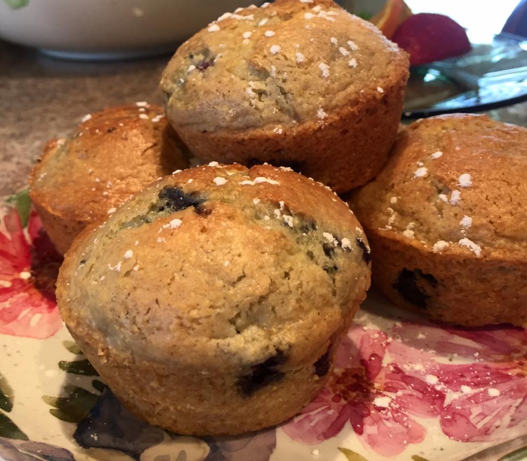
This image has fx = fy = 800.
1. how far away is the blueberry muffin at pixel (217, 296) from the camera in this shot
0.176m
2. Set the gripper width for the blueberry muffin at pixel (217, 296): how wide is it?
0.070m
